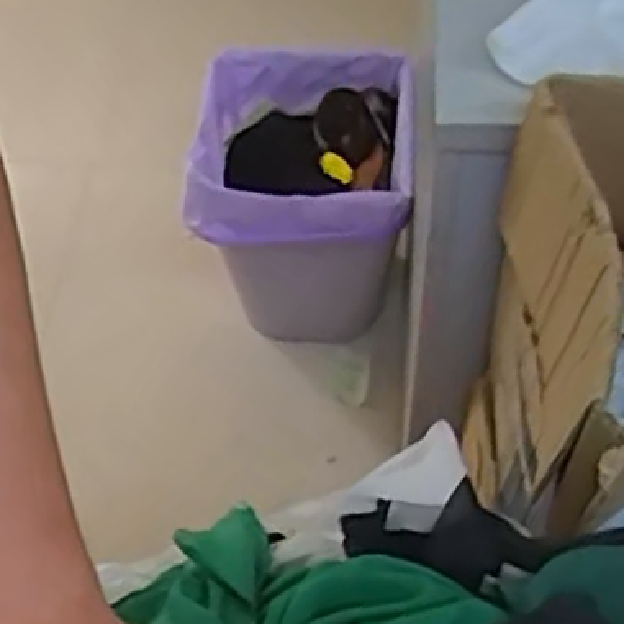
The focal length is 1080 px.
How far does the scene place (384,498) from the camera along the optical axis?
2.052 ft

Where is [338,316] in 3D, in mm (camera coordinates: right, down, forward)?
(31, 7, 1326)

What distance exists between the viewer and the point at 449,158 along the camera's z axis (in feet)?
2.539

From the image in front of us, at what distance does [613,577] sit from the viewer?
1.744 ft

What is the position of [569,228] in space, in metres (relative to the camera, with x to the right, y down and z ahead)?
(0.152, -0.049, 0.655)

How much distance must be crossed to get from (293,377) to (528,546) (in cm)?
80.0

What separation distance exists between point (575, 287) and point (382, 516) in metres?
0.181

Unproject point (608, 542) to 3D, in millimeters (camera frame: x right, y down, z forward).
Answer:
(152, 119, 559)

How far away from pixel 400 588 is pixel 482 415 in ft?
1.271

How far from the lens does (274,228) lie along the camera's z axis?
3.653 feet

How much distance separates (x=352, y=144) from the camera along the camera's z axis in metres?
1.236

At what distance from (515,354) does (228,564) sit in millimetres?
274

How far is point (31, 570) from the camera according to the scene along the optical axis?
33.3 centimetres

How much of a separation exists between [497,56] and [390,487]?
0.308 m

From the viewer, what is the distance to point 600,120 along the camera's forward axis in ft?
2.317

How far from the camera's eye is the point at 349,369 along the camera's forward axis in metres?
1.320

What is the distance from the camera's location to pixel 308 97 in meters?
1.299
